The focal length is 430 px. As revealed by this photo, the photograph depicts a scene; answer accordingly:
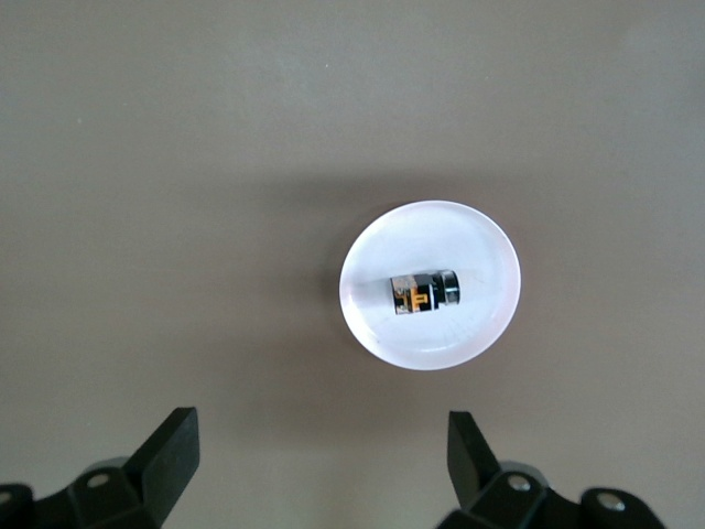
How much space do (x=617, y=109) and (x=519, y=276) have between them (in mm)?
182

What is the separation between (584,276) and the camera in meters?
0.453

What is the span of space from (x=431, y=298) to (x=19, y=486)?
35.5 centimetres

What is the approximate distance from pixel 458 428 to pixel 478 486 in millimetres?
23

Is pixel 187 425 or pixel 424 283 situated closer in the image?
pixel 187 425

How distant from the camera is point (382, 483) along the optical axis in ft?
1.759

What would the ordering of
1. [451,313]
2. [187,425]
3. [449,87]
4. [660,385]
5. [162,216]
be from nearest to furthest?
[187,425], [449,87], [162,216], [451,313], [660,385]

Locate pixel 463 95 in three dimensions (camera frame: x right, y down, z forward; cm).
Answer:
(10.1, -16.0, 39.8)

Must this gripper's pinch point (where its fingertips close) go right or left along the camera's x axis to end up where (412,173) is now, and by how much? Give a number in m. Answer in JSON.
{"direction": "right", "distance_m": 0.067}

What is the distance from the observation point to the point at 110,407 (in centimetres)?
50.1

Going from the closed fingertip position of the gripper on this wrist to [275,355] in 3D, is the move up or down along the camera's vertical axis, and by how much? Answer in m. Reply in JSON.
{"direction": "down", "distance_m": 0.041}

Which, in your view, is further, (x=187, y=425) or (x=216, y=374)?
(x=216, y=374)

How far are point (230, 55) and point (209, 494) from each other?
1.681ft

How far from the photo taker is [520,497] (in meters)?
0.099

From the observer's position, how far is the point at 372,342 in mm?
465

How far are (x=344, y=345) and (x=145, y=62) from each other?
0.341 metres

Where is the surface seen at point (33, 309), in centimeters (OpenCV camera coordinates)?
(-35.2, 4.7, 46.2)

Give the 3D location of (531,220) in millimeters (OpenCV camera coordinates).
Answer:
(181, -46, 435)

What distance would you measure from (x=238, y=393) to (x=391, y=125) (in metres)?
0.343

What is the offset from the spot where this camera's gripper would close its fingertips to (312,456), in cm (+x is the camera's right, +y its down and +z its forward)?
(-4.2, 17.5, 35.9)

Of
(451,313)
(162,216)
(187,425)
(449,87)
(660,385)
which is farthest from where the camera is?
(660,385)

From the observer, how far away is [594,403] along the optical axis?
0.502m

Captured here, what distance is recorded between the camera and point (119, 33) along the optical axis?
1.251 ft

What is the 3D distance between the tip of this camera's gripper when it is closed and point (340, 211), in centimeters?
29.1

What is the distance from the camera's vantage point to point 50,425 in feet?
1.665

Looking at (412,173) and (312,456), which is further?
(312,456)

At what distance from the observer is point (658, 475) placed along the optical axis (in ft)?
1.750
